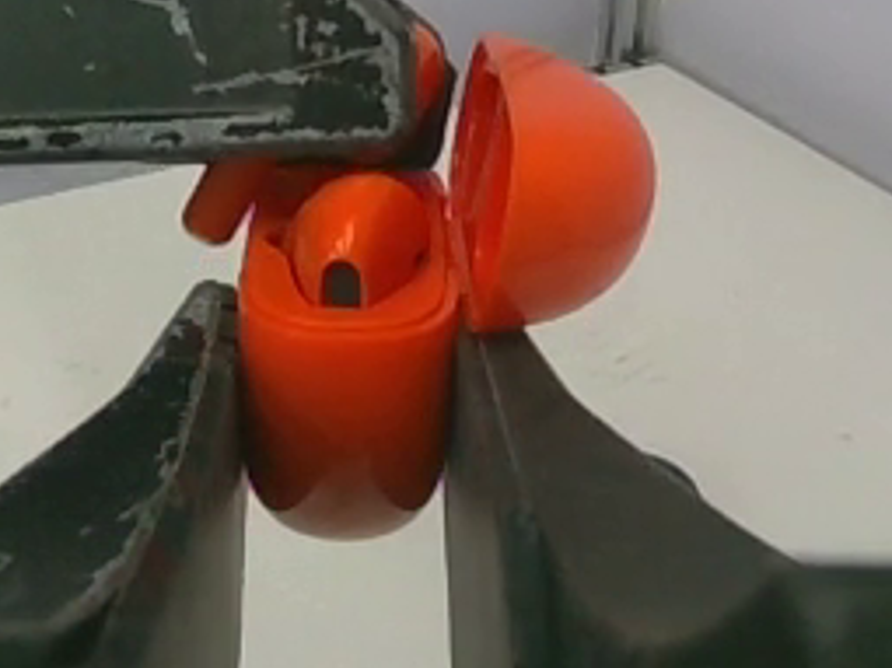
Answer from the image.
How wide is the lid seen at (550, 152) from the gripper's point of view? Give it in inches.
0.7 inches

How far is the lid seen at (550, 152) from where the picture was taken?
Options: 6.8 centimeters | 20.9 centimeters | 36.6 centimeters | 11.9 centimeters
11.9 centimeters

